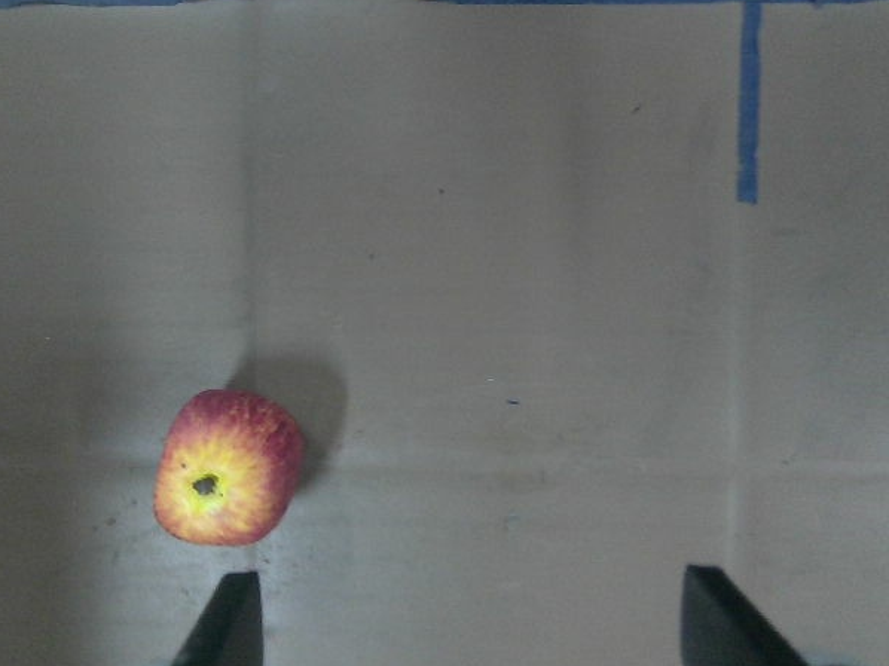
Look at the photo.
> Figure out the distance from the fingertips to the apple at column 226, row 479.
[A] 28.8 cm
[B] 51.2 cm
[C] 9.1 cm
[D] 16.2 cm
D
